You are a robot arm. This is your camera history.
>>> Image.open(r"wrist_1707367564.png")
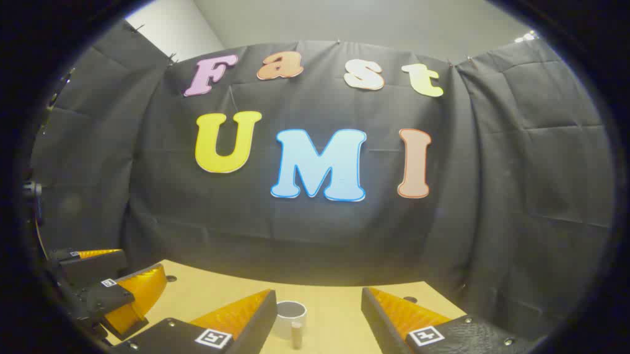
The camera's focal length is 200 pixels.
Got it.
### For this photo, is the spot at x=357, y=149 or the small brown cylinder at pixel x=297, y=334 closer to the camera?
the small brown cylinder at pixel x=297, y=334

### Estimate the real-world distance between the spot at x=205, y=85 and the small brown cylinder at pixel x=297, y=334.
~122.9 cm

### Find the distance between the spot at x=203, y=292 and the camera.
~45.6 cm

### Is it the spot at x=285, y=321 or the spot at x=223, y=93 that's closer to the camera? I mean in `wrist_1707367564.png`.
the spot at x=285, y=321

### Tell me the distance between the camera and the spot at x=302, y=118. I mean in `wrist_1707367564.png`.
~81.1 cm

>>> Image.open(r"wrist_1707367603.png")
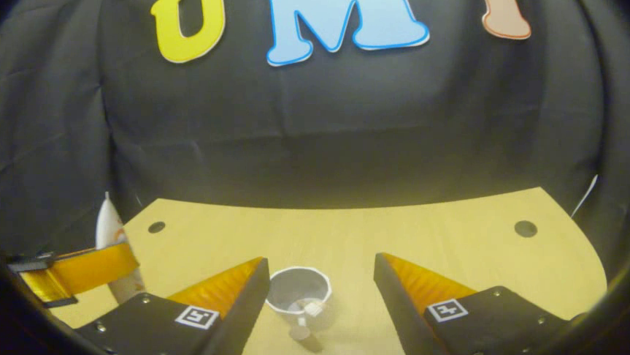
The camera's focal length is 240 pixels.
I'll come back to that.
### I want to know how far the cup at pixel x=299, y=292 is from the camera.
~29.1 cm

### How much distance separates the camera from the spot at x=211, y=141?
~60.5 cm

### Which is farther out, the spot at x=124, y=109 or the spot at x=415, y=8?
the spot at x=124, y=109

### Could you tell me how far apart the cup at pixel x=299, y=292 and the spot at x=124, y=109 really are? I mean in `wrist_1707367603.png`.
~88.6 cm

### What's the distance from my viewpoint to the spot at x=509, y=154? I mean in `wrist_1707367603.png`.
~40.2 cm

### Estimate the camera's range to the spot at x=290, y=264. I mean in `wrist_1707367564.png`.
~69.5 cm

